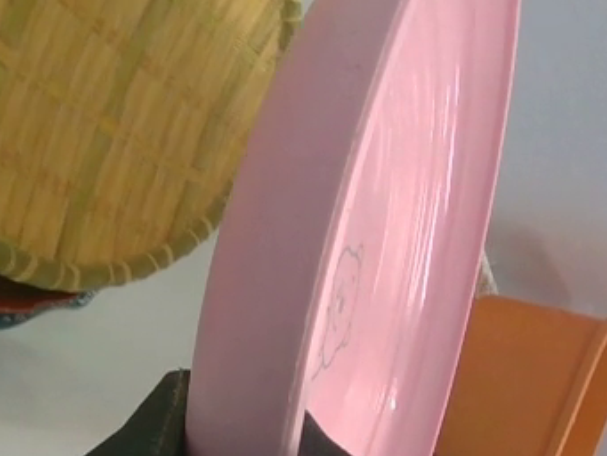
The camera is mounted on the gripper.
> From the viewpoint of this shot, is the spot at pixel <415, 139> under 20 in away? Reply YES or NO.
YES
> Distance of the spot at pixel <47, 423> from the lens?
~10.4 in
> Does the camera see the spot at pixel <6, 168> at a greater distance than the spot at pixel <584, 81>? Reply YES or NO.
NO
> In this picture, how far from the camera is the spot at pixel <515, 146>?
~26.7 in
